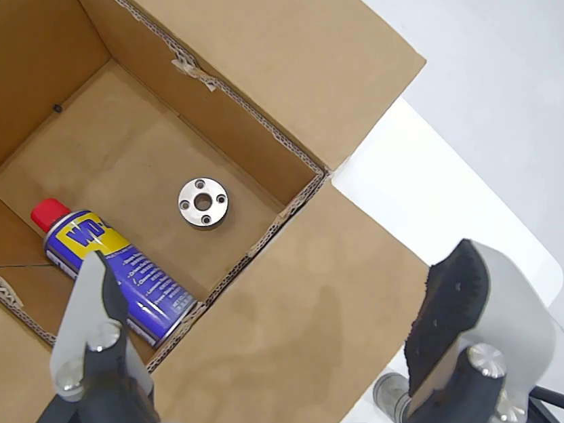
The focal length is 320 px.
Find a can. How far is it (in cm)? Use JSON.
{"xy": [156, 299], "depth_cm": 32.4}
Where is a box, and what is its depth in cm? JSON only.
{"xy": [156, 46], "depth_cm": 27.5}
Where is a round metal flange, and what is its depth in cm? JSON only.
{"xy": [202, 200], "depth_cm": 38.7}
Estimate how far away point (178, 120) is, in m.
0.402
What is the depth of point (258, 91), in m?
0.251
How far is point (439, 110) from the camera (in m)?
1.217
